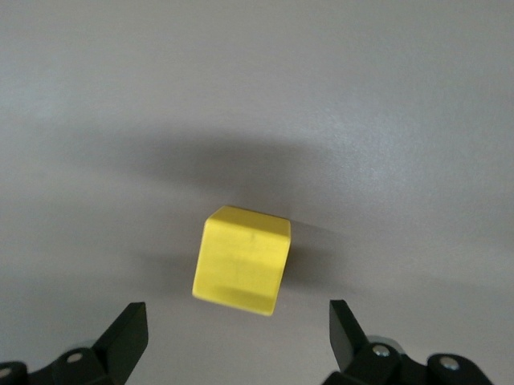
Question: How do I get my jaws over to the small yellow block at (245,242)? Need all three directions. [m] Leave out the unit. Count right and up and forward as positive.
Answer: [0.003, 0.030, 0.017]

